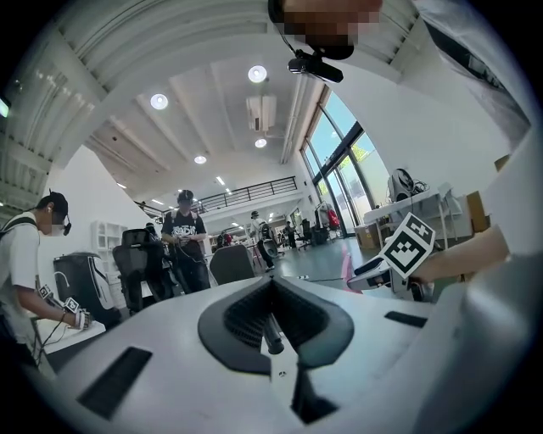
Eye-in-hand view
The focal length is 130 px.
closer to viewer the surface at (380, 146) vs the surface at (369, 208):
the surface at (380, 146)
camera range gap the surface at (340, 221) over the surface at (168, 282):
3.23 meters
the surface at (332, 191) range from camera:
4.46 meters
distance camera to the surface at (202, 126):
4.66 meters
